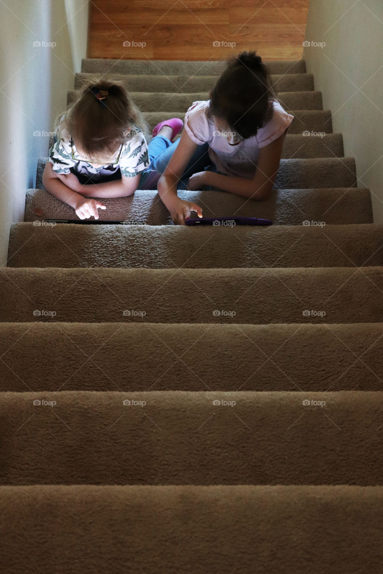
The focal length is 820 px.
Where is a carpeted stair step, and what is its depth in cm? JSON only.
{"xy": [194, 244], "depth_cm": 210.2}
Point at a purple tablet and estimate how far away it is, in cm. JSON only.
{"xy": [227, 220], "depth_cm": 220.3}
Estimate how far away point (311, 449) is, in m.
1.59
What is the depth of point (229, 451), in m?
1.59
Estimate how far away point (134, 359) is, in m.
1.76
